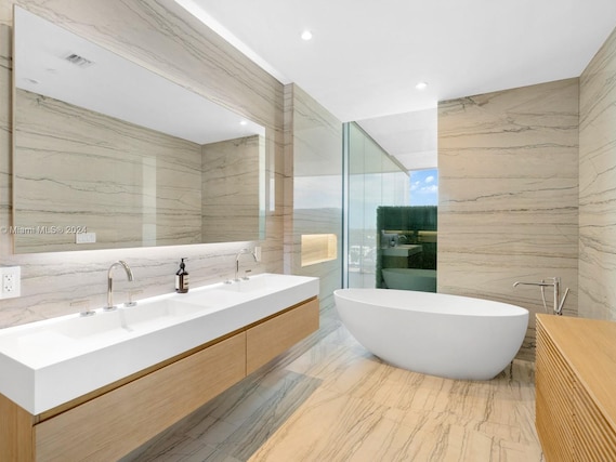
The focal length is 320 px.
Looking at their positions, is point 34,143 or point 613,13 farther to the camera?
point 613,13

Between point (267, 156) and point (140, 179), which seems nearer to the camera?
point (140, 179)

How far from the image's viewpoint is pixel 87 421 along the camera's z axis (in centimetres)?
104

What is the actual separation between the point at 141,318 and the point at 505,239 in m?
3.23

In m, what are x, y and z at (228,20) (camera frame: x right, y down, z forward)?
(-0.54, -1.42, 2.15)

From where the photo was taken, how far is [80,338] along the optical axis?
1.43m

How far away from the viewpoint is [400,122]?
398cm

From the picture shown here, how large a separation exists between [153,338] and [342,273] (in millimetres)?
3137

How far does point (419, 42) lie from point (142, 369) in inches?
107

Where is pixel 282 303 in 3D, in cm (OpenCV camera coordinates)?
(-18, 48, 215)

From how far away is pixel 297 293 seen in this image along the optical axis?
2.34 meters

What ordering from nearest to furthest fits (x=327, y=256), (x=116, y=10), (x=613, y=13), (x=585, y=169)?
(x=116, y=10)
(x=613, y=13)
(x=585, y=169)
(x=327, y=256)

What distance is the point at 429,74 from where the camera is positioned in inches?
114

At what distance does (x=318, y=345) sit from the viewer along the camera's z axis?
3385 millimetres

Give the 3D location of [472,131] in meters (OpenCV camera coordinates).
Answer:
(1.66, -1.01, 3.35)

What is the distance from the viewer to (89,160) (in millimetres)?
1532

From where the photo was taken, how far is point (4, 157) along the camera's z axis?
1254 millimetres

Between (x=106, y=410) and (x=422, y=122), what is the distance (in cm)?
397

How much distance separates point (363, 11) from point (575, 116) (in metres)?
2.28

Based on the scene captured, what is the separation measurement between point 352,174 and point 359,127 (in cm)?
62

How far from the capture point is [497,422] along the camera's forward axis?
2.16m

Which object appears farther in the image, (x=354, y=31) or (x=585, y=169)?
(x=585, y=169)

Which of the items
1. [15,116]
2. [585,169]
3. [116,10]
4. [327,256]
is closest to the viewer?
[15,116]
